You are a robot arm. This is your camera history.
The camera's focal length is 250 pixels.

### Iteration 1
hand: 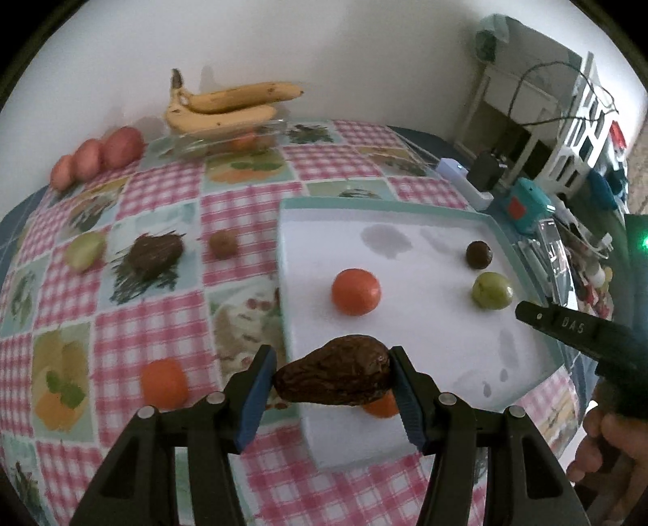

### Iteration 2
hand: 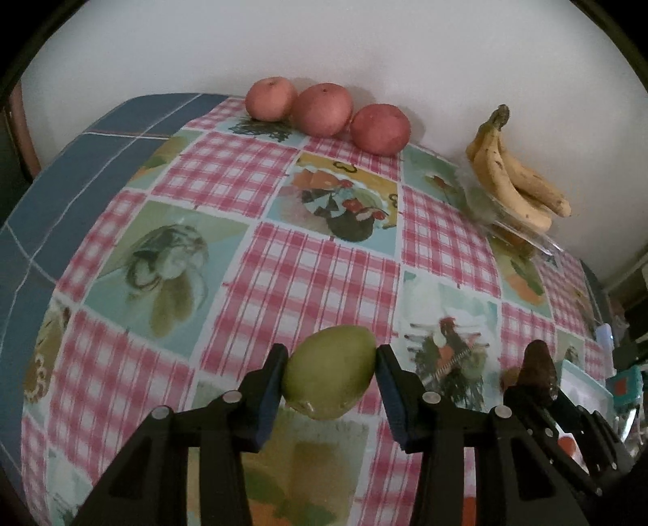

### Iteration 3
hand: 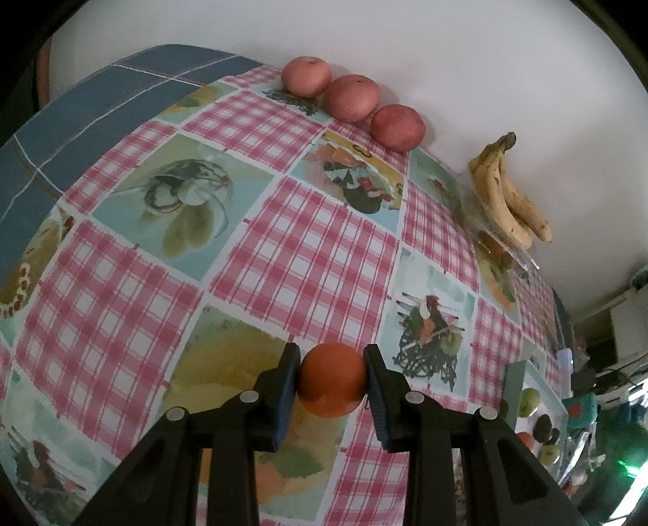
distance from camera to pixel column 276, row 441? ~6.4 centimetres.
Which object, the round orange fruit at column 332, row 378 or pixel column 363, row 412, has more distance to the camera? Pixel column 363, row 412.
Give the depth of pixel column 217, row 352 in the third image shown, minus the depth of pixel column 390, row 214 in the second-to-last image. -10.1 centimetres.
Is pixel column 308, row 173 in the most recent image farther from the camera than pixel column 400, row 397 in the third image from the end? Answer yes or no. Yes.
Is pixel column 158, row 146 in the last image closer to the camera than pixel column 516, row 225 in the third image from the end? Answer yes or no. Yes.
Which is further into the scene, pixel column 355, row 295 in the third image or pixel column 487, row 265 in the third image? Pixel column 487, row 265 in the third image.
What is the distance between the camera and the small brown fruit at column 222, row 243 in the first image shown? ~20.6 centimetres.
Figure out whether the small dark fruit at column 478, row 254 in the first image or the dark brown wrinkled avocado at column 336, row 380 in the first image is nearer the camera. The dark brown wrinkled avocado.
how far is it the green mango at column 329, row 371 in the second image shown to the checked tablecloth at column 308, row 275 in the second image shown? ~10.2 centimetres.
